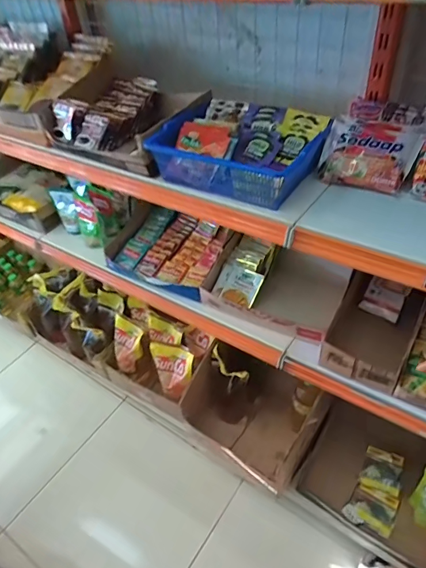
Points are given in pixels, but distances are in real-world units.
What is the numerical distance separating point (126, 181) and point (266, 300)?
502 mm

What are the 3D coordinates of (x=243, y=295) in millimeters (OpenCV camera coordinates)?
(78, 29, 1055)

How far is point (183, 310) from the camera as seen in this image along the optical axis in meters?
1.096

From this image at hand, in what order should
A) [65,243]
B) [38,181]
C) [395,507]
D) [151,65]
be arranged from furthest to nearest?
[38,181], [65,243], [151,65], [395,507]

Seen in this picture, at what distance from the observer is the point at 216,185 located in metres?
0.773

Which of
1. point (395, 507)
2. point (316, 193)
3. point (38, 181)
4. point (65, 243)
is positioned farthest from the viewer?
point (38, 181)

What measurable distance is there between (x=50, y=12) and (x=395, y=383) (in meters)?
1.448

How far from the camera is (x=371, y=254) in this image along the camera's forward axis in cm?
63.5

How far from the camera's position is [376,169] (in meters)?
0.735

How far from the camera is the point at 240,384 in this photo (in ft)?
4.029

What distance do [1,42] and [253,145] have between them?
3.145 ft

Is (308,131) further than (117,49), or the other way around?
(117,49)

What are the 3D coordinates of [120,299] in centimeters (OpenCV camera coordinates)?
(-31.6, 5.2, 140.8)

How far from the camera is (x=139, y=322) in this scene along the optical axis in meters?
1.366

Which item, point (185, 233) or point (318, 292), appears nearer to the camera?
point (318, 292)

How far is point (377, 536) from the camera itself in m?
1.041

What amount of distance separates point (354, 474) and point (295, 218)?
807 millimetres

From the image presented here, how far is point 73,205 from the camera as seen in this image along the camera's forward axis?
4.325ft

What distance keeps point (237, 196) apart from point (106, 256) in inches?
22.28

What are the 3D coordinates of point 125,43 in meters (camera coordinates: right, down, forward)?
(-0.255, -0.702, 1.211)

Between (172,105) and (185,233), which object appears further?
(185,233)

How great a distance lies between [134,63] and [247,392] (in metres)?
1.043

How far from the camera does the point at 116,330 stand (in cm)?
135.2
